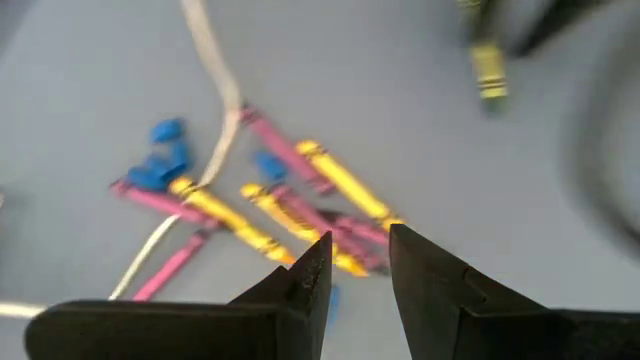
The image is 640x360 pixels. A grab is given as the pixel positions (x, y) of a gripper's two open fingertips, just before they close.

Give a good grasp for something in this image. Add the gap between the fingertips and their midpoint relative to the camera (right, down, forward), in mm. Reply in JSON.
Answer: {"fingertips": [[163, 250], [219, 131]], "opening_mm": 83, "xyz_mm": [-84, 4, 208]}

